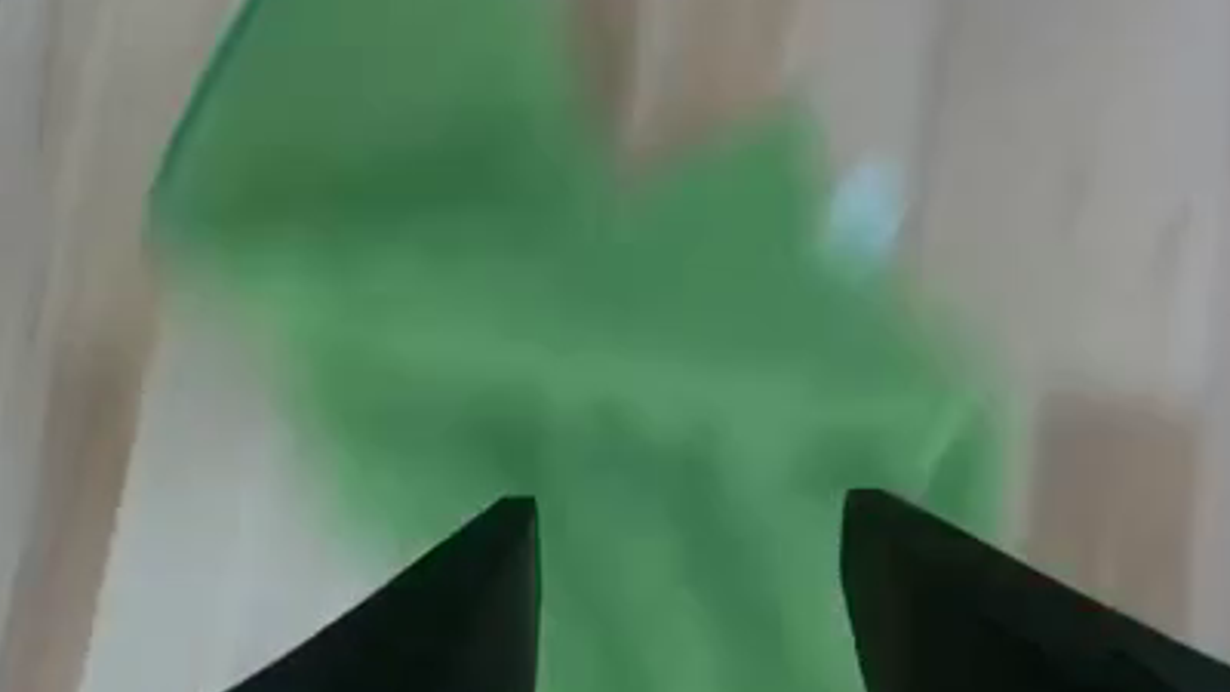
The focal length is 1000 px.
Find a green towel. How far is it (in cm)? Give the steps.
Position in the image: (567, 336)
Edge pixels: (364, 535), (816, 200)
Span in the image = √((816 − 364)² + (535 − 200)²) = 563 px
True span ≈ 16.8 cm
Depth = focal length × true span / span in the image = 1000 × 16.8 / 563 = 29.8 cm
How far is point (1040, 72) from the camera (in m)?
0.30
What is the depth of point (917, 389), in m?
0.29
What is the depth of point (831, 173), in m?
0.30
